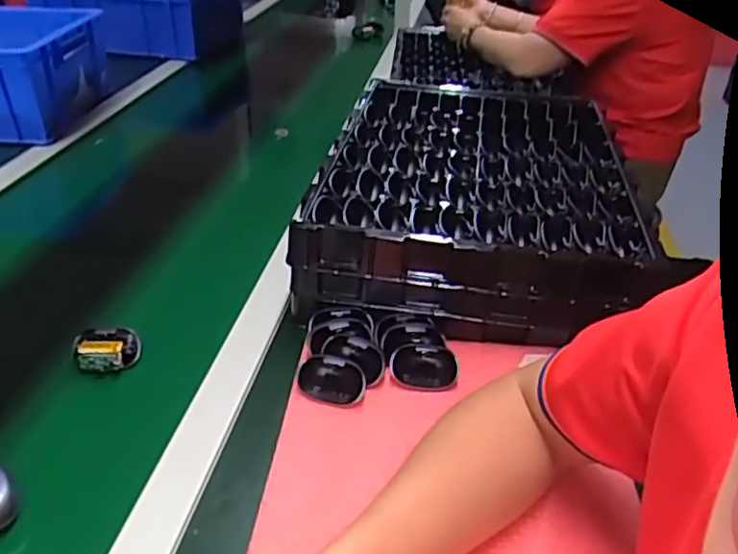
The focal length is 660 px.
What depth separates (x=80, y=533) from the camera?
51.2cm

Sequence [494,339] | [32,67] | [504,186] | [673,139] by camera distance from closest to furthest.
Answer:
[494,339] < [504,186] < [32,67] < [673,139]

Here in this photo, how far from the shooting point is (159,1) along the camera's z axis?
152.2cm

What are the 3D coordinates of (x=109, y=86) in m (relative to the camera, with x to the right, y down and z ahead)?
(-0.509, -0.374, 1.285)

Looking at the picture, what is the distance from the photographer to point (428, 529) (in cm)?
38.9

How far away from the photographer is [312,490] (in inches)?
18.39

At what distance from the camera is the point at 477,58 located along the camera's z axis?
52.39 inches

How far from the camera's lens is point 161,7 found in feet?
5.023

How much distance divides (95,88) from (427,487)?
1.110 m

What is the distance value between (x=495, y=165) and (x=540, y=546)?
0.463 m

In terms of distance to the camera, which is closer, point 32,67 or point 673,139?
point 32,67

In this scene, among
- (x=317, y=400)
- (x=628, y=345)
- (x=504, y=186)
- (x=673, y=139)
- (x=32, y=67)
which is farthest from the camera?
(x=673, y=139)

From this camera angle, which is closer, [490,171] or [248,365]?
[248,365]

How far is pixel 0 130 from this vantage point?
0.995 m

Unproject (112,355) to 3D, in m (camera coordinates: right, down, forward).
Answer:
(-0.228, 0.070, 0.583)

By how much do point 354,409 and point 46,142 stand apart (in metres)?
0.776

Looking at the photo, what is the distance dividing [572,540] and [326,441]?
18.9 cm

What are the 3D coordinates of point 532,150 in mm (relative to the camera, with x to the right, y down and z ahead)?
(202, -156, 810)

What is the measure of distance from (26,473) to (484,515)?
36.7cm

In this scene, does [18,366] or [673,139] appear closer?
[18,366]

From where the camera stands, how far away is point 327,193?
2.241 feet

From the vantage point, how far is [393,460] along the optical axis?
499 millimetres

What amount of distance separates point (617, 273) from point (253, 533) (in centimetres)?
36.8
